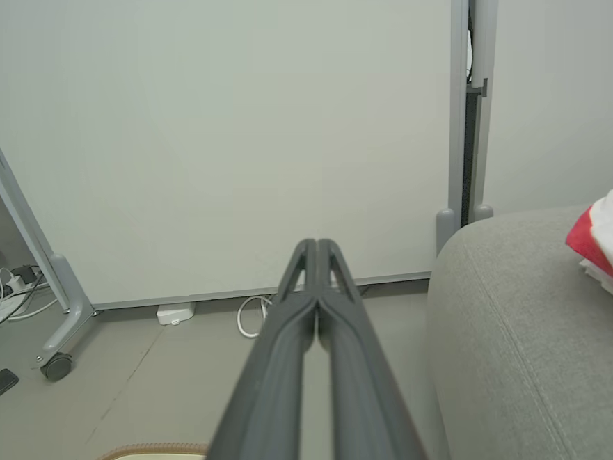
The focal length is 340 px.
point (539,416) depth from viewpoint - 232 millimetres
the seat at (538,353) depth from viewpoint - 265 millimetres
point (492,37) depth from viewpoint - 584 millimetres
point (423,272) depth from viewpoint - 820 millimetres
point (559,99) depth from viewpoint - 616 millimetres
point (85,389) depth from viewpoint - 776 millimetres
